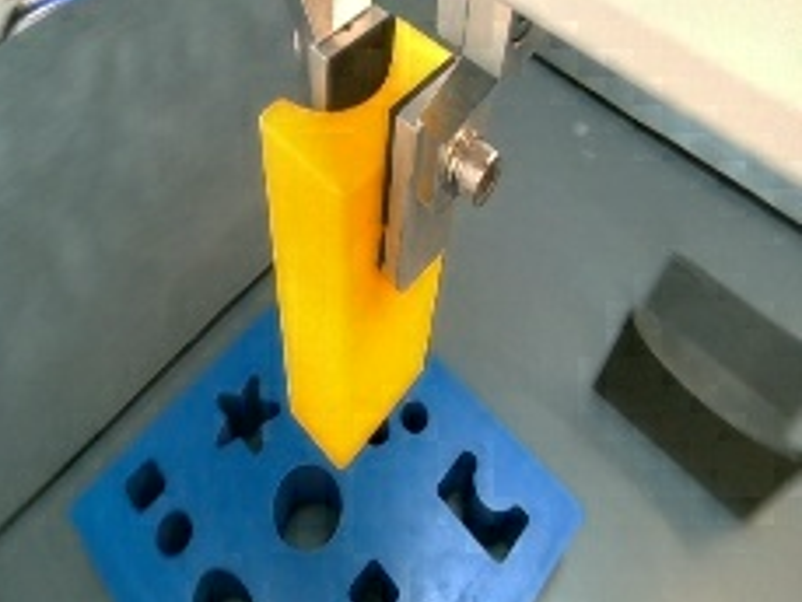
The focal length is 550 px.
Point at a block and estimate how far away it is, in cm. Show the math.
Pixel: (355, 344)
Edge pixels: (341, 467), (353, 110)
Size in pixels = √((353 - 341)² + (467 - 110)²) = 357 px
Real size ≈ 10.4 cm
Depth = focal length × real size / size in pixels = 550 × 10.4 / 357 = 16.0 cm
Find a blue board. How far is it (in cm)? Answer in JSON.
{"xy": [450, 530], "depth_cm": 33.1}
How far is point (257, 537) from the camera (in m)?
0.333
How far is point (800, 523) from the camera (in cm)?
37.2
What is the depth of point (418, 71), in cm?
14.4
